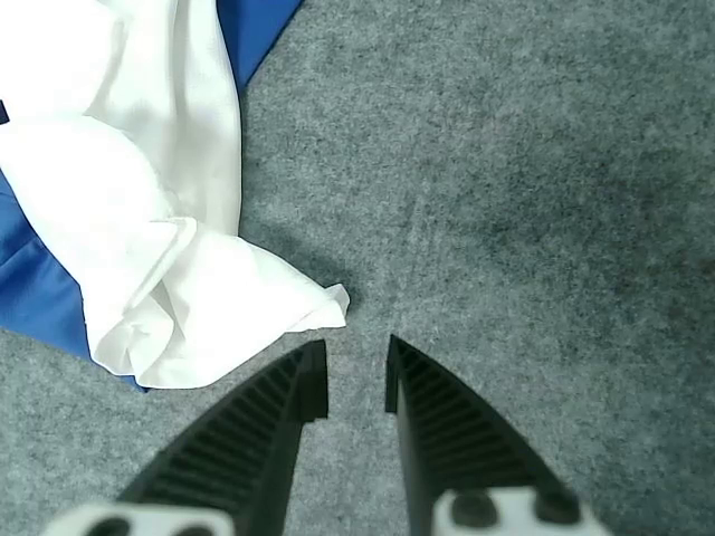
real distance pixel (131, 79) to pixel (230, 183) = 6.1 centimeters.
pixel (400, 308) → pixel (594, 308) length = 8.9 centimeters.
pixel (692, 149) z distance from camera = 22.4 centimeters.
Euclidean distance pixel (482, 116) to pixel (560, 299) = 9.2 centimeters.
